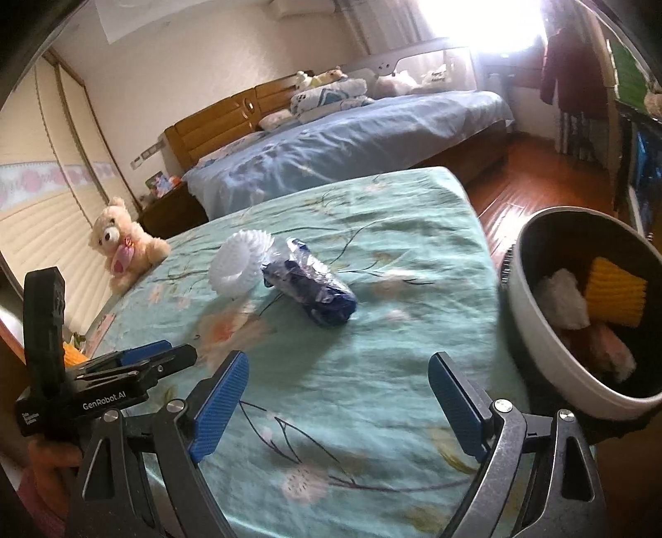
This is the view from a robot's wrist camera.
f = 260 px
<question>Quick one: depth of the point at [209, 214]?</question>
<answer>Its depth is about 69 centimetres.</answer>
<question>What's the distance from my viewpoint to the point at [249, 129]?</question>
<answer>Maybe 218 centimetres.</answer>
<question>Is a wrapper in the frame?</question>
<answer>yes</answer>
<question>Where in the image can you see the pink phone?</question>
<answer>I don't see any pink phone in this image.</answer>
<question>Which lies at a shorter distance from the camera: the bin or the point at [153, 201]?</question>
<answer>The bin is nearer.</answer>
